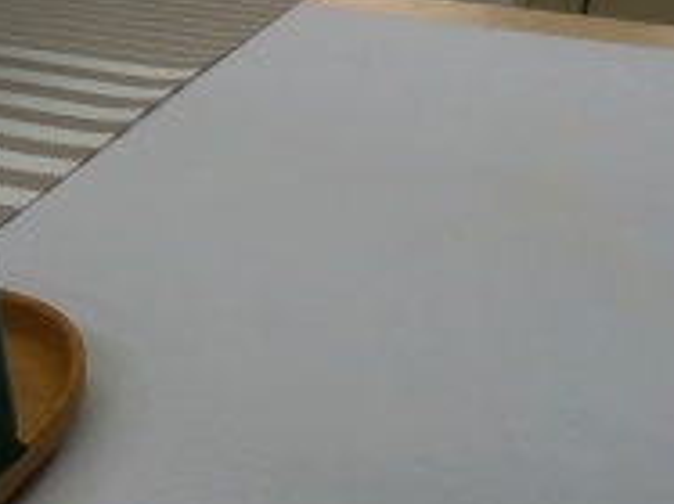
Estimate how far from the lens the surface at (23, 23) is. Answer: Roughly 0.425 m.
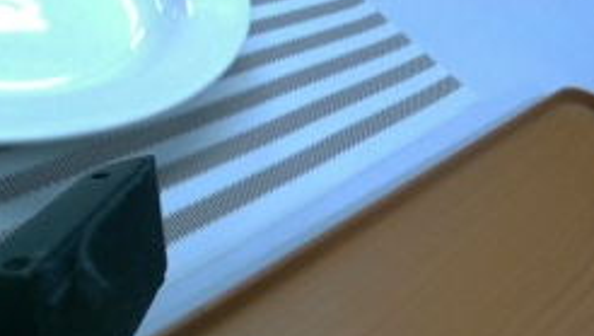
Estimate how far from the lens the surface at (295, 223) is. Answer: Roughly 0.227 m.
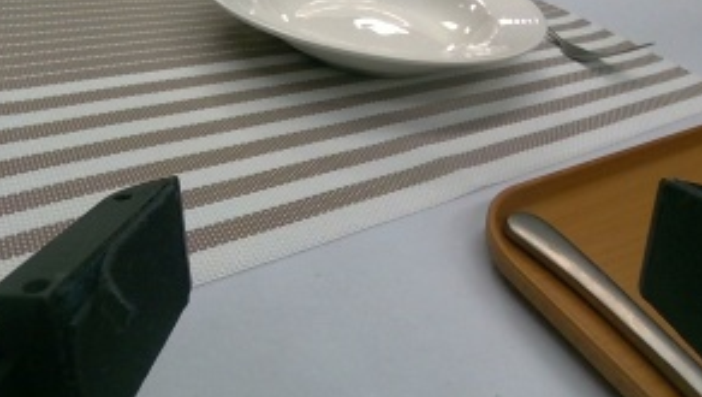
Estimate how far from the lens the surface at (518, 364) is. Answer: Roughly 0.165 m.
